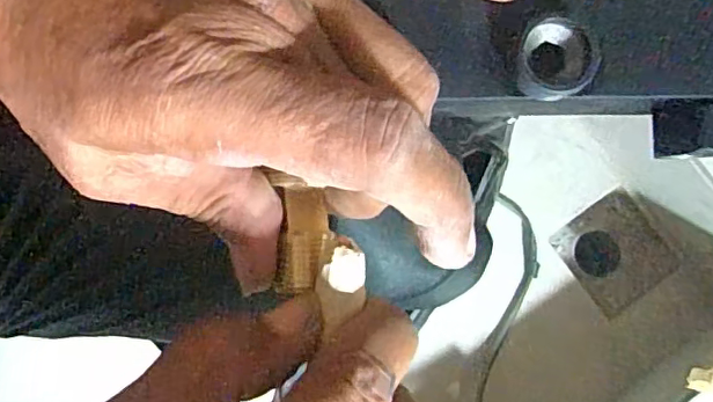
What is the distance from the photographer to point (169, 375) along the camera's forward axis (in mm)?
175

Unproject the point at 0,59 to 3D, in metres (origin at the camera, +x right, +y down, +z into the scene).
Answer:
(-0.090, -0.036, 0.165)

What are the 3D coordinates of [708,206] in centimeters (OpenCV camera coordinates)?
(32.7, 0.5, 60.0)

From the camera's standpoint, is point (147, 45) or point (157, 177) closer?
point (147, 45)

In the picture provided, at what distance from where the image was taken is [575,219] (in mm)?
667

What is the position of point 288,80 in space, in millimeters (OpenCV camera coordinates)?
(-15, -26, 142)

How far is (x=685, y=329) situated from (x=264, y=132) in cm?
60.0

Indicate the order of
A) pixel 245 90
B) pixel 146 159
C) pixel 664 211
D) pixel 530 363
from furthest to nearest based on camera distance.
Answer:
pixel 664 211
pixel 530 363
pixel 146 159
pixel 245 90

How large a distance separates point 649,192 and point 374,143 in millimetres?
578

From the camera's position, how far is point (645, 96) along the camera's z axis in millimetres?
203

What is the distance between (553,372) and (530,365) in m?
0.021

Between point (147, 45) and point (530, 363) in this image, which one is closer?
point (147, 45)

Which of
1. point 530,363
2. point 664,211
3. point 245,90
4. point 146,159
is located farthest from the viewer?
point 664,211

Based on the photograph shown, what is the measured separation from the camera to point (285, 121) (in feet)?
0.460

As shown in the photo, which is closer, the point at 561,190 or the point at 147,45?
the point at 147,45

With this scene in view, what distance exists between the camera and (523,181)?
0.672 metres

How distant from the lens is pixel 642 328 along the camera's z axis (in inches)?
24.67

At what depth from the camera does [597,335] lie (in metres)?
0.625

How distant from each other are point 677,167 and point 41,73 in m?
0.601

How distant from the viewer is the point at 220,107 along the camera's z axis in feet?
0.459

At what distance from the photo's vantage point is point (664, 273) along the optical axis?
2.124 ft

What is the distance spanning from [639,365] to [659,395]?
0.035 m

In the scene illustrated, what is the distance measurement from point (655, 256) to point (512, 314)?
16.3 centimetres
